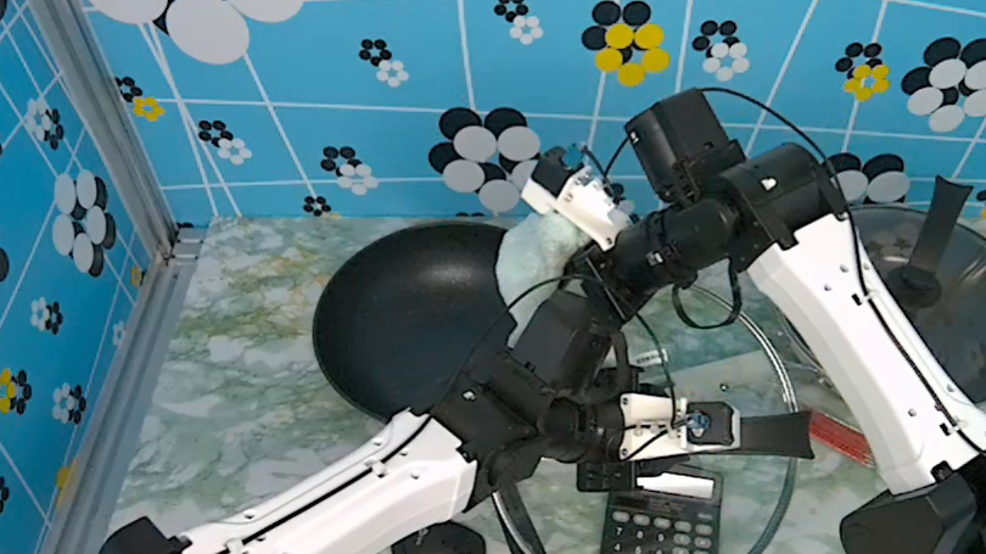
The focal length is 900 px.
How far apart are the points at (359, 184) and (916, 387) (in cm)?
83.7
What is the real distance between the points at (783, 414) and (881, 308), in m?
0.231
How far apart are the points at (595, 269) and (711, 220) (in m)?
0.124
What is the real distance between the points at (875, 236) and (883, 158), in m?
0.113
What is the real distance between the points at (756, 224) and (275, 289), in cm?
76.4
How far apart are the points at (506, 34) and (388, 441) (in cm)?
63.2
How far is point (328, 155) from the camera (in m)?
1.177
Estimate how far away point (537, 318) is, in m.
0.624
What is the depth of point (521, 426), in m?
0.599
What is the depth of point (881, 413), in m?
0.569
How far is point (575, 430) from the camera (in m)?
0.674
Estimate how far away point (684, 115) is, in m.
0.656
